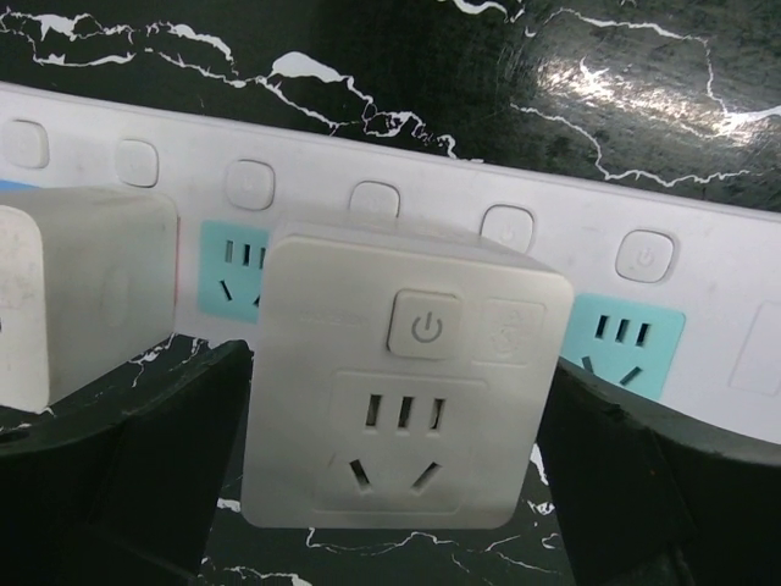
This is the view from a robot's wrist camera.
If the white plug block near (88,253) and the white power strip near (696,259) were packed into a tray keeping their left-to-right order from the photo, which end would the white power strip go in, right or left?
Right
In an image editor, if I drag the white power strip horizontally until it overlaps the gripper, which direction, left or right, do I drag?
Left
Which sideways direction, left or right, would not bring the gripper nearer to the white plug block near (88,253) as the camera sees it?
Right
